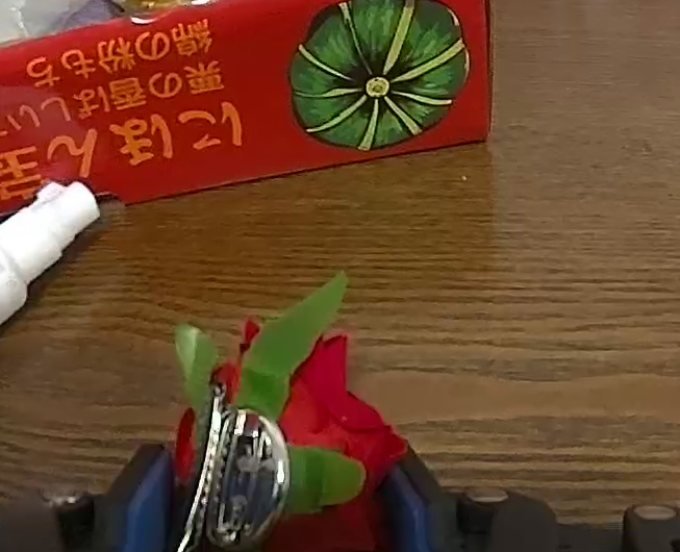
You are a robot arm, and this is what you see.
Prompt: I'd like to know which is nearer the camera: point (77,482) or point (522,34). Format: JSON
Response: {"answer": "point (77,482)"}

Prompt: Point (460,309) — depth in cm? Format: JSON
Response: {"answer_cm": 21.2}

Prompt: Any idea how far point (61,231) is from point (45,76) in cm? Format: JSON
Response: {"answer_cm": 5.0}

